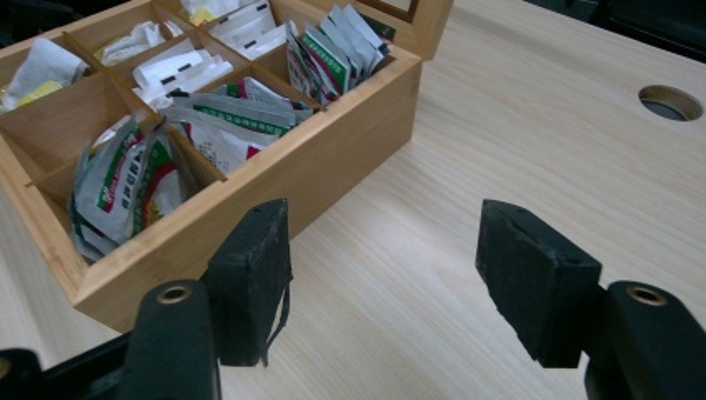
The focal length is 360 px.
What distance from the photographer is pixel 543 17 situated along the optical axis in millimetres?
412

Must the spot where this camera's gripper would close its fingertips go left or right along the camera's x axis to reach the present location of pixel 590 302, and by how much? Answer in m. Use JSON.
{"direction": "right", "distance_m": 0.038}

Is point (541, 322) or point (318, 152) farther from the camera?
point (318, 152)

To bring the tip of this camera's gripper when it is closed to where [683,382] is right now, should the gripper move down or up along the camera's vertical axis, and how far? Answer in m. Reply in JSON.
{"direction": "down", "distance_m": 0.016}

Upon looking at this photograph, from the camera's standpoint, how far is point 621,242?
239mm

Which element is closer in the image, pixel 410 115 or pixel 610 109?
pixel 410 115

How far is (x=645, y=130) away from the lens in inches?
11.81

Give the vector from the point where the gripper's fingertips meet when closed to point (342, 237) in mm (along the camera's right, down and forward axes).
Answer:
(-15, 16, 132)

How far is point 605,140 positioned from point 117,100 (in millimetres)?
377

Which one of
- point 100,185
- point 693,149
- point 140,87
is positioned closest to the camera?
point 100,185

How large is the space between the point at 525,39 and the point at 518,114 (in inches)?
5.03

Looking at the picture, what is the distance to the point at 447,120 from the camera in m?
0.311

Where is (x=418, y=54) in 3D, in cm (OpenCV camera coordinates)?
(4.5, -9.9, 24.3)

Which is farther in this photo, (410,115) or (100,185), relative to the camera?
(410,115)

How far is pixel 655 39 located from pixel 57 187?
1112 mm

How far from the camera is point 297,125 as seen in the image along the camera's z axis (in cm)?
20.2

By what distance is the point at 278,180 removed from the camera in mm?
198

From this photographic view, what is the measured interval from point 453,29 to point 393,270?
0.302m

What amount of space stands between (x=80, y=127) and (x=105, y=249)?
13.2 cm

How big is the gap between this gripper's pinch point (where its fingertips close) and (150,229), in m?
0.112

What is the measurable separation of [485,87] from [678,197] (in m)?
0.171

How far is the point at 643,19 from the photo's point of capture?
81.9 cm

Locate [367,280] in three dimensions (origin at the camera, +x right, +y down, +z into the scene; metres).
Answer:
(0.010, 0.050, 0.226)

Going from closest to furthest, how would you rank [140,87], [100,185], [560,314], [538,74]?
[560,314] → [100,185] → [140,87] → [538,74]

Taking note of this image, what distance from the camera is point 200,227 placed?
17.2 centimetres

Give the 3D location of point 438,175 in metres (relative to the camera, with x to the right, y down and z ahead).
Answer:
(0.066, -0.019, 0.274)

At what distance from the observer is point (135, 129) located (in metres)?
0.203
